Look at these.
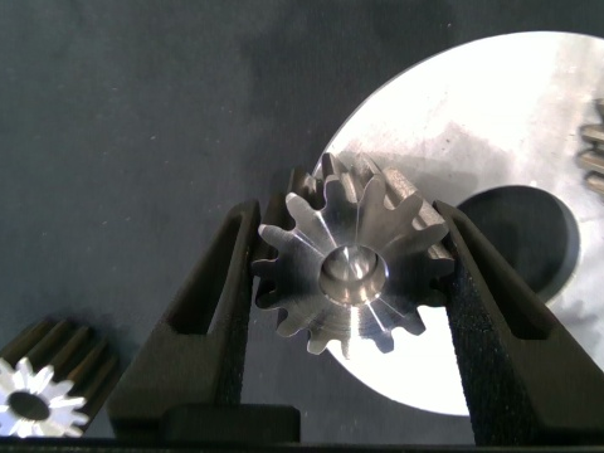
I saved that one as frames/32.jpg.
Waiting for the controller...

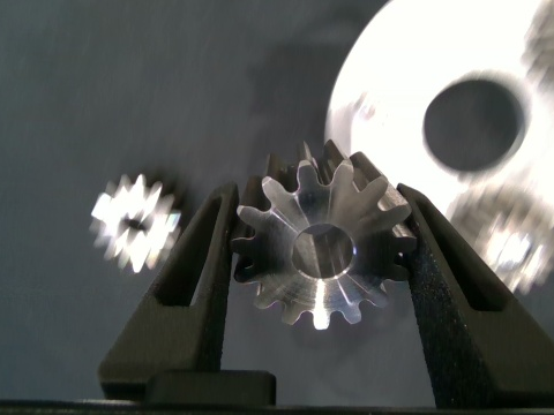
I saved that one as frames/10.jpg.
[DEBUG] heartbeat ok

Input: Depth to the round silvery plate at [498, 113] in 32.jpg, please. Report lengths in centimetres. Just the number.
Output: 11.5
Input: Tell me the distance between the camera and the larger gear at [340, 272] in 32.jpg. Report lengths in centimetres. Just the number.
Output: 10.9
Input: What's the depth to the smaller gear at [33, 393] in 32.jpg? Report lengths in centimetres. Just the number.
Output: 14.0
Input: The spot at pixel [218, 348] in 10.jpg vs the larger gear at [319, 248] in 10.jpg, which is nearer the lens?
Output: spot at pixel [218, 348] in 10.jpg
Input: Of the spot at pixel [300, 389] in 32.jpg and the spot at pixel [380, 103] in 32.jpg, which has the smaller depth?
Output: spot at pixel [380, 103] in 32.jpg
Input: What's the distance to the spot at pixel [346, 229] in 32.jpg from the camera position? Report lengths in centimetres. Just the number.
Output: 10.0
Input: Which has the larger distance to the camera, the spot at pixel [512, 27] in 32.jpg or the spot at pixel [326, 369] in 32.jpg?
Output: spot at pixel [326, 369] in 32.jpg
